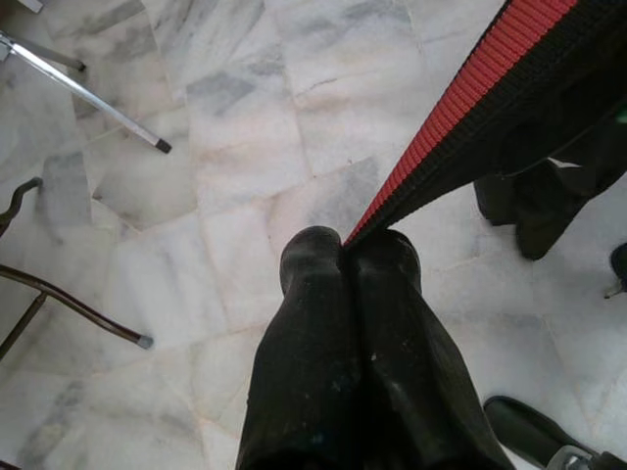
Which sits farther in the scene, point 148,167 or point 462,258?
point 148,167

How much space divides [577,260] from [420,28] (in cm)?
50.5

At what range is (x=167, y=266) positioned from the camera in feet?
2.770

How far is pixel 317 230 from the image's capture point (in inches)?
3.70

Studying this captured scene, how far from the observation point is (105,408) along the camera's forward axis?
840 mm

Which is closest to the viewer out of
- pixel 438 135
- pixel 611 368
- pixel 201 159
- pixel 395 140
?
pixel 438 135

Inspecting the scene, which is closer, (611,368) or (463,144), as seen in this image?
(463,144)

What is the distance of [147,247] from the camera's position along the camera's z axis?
0.868 m

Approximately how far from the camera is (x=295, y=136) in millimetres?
799

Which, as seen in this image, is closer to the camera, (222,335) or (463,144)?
(463,144)

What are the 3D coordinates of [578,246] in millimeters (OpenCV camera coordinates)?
(402, 11, 591)

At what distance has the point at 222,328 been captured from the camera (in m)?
0.783

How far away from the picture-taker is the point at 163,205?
0.876 m

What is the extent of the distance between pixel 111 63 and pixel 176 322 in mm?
722

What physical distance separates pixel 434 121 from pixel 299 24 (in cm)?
90.5

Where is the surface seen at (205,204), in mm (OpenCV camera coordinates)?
(-230, -74, 841)

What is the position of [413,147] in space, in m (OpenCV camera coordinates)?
(0.017, -0.016, 0.067)

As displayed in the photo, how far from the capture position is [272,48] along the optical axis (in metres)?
0.861

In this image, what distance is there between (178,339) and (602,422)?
728 mm

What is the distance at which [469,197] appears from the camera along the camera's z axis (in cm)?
66.6

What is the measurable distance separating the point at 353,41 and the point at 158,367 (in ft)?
2.565

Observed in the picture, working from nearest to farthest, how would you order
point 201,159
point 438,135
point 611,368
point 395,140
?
point 438,135
point 611,368
point 395,140
point 201,159

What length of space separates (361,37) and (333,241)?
0.820 metres
